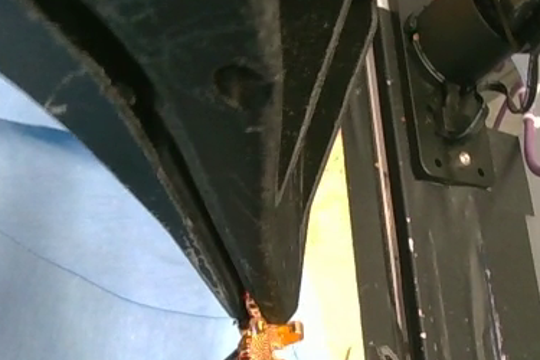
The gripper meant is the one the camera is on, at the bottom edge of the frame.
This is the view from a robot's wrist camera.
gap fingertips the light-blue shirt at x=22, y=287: 142 mm
